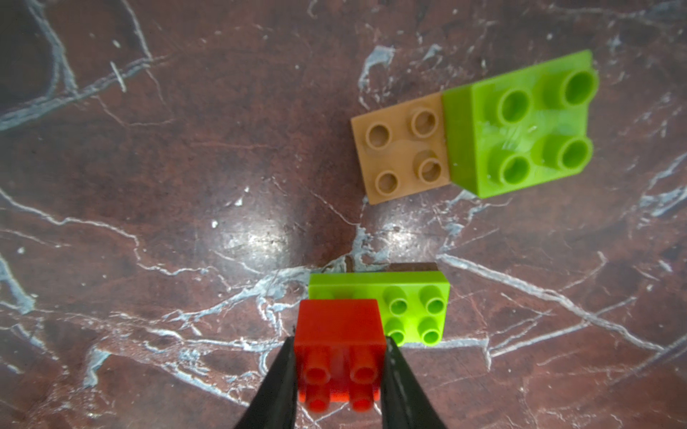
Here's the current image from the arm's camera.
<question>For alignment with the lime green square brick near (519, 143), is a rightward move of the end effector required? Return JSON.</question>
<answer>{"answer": true}</answer>
